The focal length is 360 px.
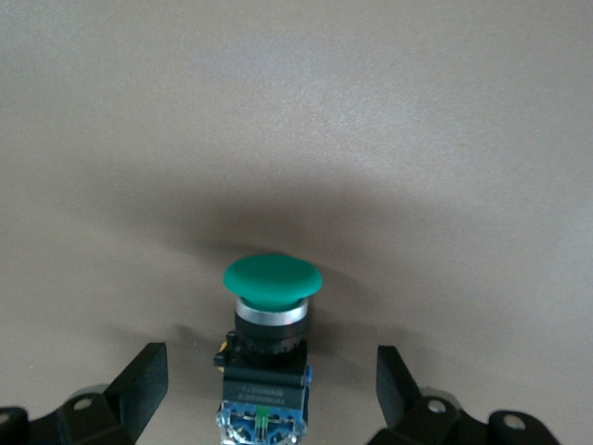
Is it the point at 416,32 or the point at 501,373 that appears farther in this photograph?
the point at 501,373

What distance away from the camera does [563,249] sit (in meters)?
0.152

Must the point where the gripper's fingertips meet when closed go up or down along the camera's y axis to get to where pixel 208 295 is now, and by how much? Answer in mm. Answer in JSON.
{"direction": "up", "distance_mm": 27}

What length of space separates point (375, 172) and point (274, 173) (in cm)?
4.3

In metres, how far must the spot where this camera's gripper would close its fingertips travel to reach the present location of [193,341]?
0.040

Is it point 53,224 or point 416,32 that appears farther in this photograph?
point 53,224

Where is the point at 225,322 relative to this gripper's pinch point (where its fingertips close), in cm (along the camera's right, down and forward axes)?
(-2.3, -1.4, 0.3)

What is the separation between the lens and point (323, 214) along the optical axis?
6.14 inches

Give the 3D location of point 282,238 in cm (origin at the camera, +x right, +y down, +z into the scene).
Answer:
(-0.7, 0.7, 15.9)

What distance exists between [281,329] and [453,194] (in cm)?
9.1

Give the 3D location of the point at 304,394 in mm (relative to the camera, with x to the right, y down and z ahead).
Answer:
(2, 68, 143)

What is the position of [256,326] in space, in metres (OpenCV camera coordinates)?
(-0.016, 0.039, 0.137)

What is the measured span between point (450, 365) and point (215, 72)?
0.166 metres

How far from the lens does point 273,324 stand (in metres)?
0.136

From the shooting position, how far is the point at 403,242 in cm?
15.6

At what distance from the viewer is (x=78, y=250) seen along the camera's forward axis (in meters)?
0.165

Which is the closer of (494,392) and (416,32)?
(416,32)

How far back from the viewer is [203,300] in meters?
0.165

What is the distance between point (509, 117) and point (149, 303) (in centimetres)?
17.7

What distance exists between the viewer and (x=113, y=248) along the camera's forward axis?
0.164 metres

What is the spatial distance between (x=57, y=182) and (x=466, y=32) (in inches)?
7.31

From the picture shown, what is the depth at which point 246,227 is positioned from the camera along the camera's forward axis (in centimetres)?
15.9

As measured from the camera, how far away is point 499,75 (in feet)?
0.469

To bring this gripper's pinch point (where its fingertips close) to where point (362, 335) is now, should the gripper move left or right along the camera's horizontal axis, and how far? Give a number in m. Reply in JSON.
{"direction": "right", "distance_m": 0.040}

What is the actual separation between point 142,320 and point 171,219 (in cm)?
5.1
